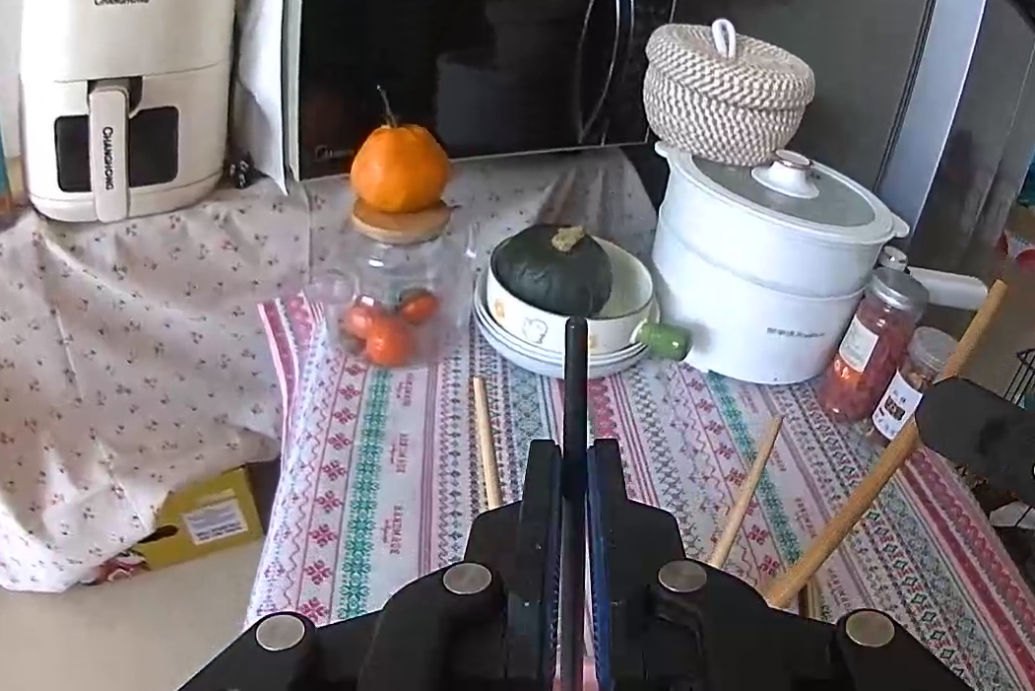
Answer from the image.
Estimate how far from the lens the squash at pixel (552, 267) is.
50.6 centimeters
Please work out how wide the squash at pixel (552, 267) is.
10.7 centimeters
